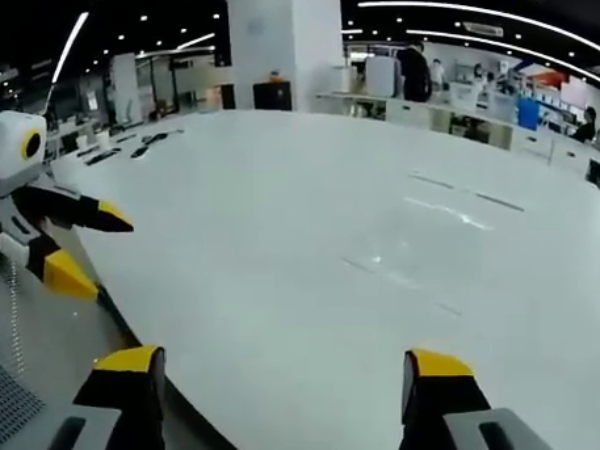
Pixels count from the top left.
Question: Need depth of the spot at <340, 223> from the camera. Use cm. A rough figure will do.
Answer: 41

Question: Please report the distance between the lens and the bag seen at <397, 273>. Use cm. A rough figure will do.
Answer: 31

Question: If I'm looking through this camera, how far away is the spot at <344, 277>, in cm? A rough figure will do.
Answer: 31

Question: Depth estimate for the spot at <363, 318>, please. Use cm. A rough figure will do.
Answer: 26

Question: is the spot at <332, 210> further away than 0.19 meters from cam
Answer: yes

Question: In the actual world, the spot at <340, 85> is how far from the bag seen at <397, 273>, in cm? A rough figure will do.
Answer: 265

